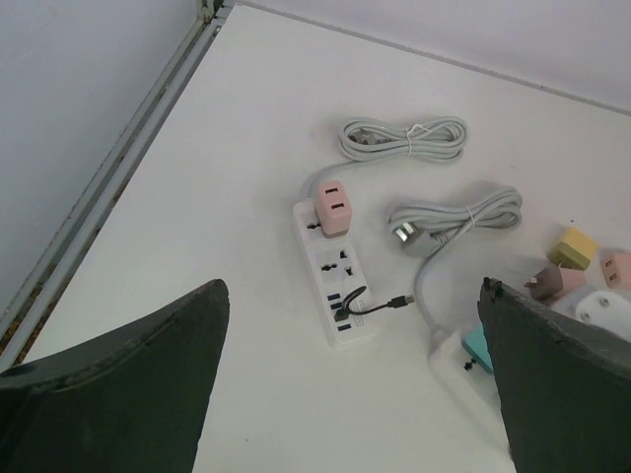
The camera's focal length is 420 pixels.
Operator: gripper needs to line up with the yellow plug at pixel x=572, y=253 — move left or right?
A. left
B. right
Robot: B.
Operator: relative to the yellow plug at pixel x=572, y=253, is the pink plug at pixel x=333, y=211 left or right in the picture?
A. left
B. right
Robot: A.
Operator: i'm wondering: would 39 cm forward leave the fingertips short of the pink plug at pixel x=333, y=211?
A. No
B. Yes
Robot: A.
